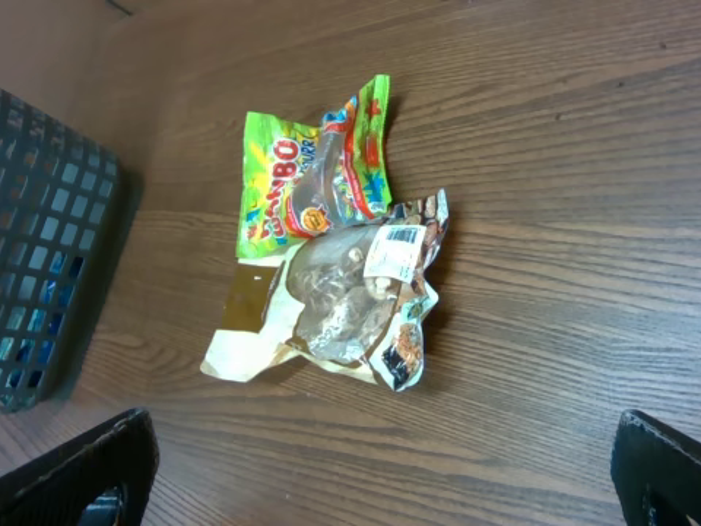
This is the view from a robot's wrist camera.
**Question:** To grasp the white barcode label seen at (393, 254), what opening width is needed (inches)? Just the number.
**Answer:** 1.5

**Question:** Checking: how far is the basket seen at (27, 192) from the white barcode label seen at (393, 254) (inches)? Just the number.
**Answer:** 18.0

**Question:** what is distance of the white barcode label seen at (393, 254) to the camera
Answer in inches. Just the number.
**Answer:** 14.0

